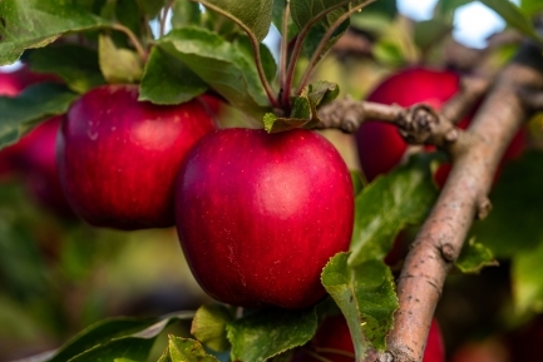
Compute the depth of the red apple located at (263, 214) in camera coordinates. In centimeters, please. 48.1 centimeters
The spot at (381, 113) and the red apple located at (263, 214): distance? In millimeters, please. 121 millimeters
